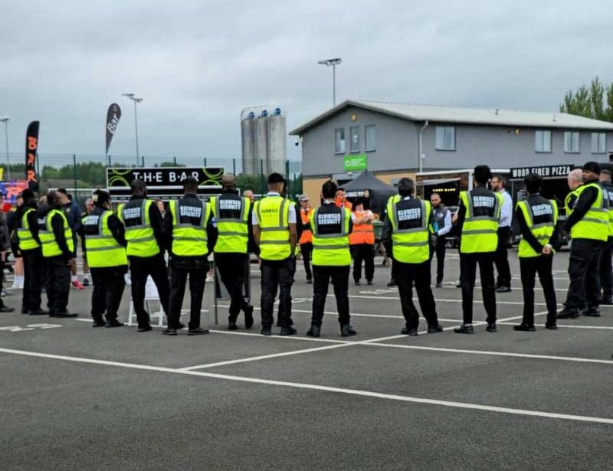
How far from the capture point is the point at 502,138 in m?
52.9

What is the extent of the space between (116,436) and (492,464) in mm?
2596

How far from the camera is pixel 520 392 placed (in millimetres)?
7070

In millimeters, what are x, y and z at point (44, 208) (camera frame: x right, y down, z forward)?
(-4324, -442, 13984)

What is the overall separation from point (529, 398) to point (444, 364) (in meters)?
1.70

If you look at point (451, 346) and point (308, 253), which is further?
point (308, 253)

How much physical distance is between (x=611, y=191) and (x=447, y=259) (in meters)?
14.3

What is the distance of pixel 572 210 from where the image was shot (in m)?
12.3

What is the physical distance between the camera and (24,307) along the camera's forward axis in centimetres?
1417

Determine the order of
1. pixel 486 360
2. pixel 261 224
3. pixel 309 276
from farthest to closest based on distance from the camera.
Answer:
pixel 309 276 → pixel 261 224 → pixel 486 360

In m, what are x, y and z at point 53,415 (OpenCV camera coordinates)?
(-1.98, 1.41, 6.64)

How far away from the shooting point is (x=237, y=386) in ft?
24.9

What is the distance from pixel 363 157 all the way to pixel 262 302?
143 ft

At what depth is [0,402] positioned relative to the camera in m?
7.17

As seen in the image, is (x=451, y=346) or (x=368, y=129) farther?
(x=368, y=129)

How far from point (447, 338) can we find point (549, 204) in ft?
7.62

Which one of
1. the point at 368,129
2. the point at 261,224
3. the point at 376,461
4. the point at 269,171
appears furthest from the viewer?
the point at 368,129

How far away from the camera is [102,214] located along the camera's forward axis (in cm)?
1220

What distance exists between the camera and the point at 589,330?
10.7 meters

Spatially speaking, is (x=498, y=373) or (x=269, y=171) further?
(x=269, y=171)

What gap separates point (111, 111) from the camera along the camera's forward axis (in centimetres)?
3303

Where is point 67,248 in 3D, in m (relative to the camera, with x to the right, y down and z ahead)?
(-3.78, 0.21, 13.38)

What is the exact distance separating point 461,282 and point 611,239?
321 centimetres
